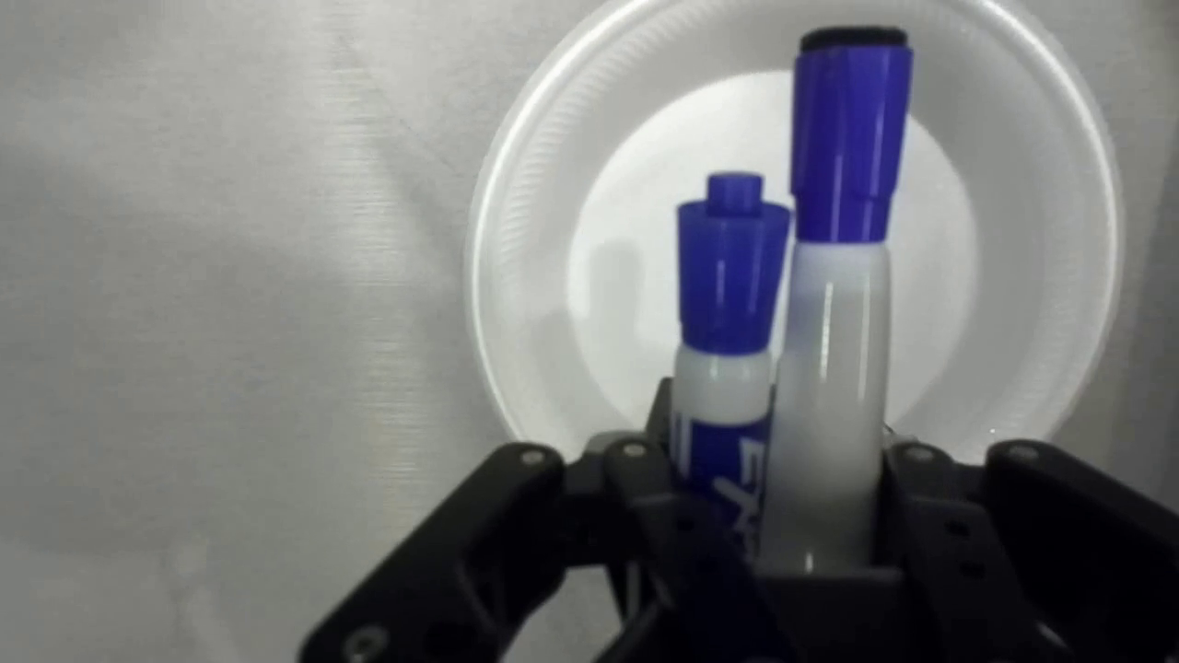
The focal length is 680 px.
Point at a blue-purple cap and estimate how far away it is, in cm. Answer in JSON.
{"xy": [734, 228], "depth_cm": 11.2}
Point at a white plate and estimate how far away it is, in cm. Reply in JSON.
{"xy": [652, 107], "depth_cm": 24.3}
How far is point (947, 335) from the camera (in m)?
0.262
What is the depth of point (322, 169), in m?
0.261
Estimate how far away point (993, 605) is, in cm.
8.0
